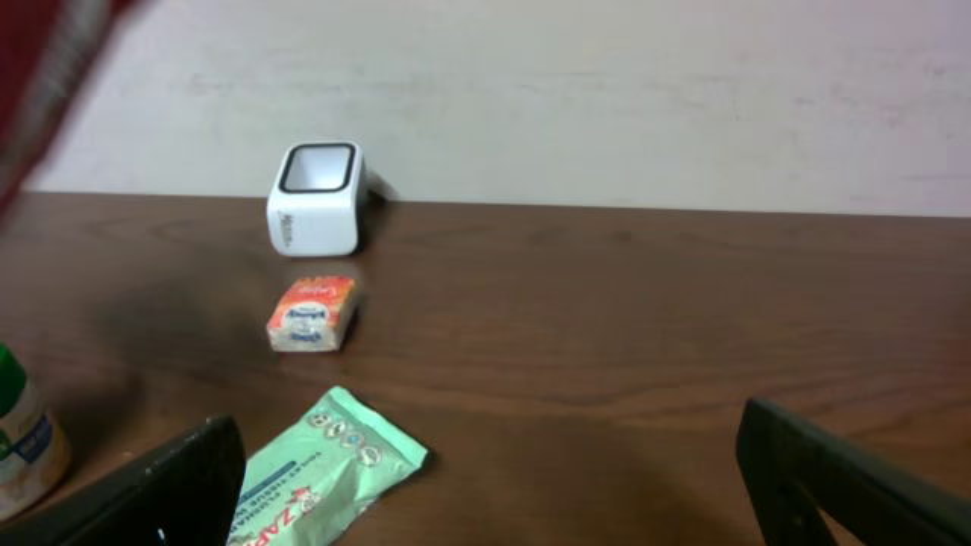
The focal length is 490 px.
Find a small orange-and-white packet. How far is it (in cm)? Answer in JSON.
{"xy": [319, 302], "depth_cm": 36.6}
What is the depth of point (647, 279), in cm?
46.0
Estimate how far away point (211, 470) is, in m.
0.086
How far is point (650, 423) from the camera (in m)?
0.313
